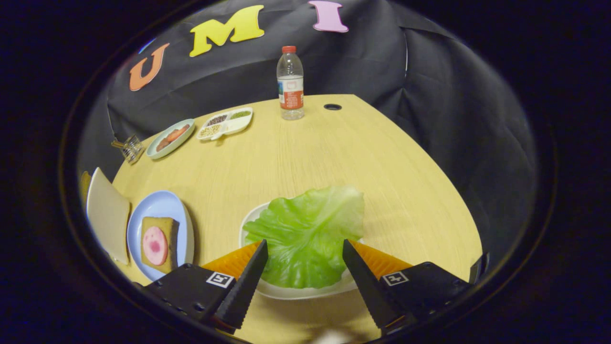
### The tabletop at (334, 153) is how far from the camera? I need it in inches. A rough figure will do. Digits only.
12

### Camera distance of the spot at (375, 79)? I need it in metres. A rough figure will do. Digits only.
0.59

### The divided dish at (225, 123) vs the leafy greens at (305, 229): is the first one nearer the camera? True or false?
False

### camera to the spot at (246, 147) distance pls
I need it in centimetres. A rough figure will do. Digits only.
31

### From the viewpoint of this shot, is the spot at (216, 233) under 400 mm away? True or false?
True

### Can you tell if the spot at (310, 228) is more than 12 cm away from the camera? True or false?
True

